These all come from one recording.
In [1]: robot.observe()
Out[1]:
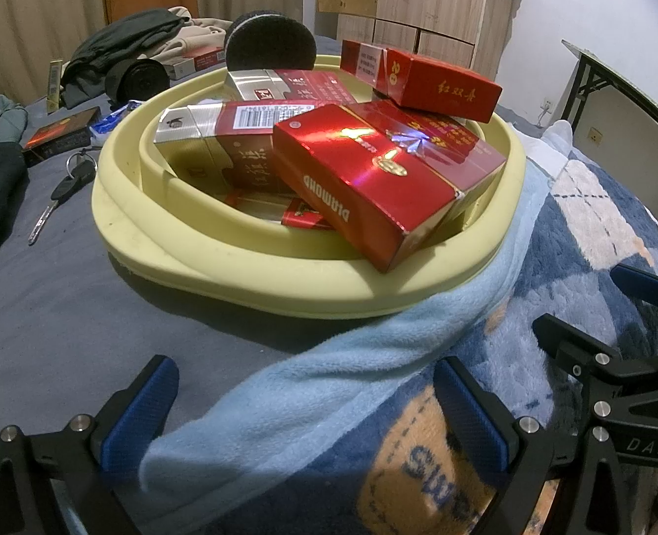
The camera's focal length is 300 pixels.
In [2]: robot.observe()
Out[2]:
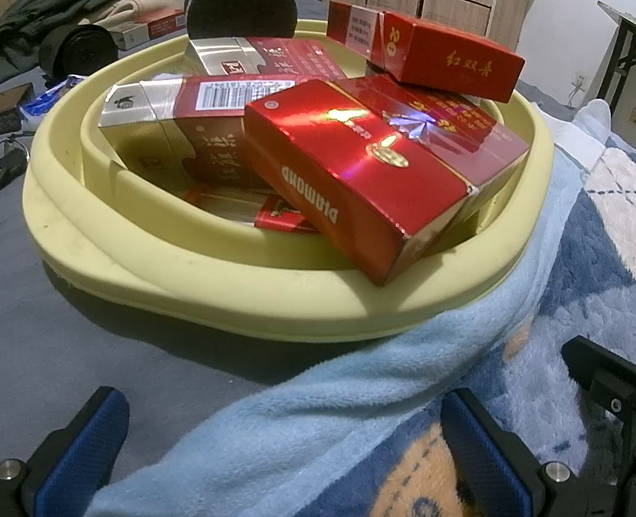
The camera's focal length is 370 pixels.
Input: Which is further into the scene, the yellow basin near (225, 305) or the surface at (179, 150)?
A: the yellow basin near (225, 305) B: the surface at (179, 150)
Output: B: the surface at (179, 150)
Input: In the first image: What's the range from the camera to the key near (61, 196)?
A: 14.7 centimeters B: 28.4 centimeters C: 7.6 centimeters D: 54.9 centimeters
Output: A: 14.7 centimeters
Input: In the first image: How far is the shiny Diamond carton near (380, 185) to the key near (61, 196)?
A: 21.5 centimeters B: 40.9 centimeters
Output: A: 21.5 centimeters
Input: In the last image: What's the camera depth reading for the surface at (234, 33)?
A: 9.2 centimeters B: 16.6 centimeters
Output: B: 16.6 centimeters
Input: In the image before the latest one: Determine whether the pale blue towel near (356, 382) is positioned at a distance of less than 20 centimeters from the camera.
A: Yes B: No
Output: A: Yes
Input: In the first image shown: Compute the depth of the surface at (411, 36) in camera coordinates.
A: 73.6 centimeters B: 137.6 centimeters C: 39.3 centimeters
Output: B: 137.6 centimeters
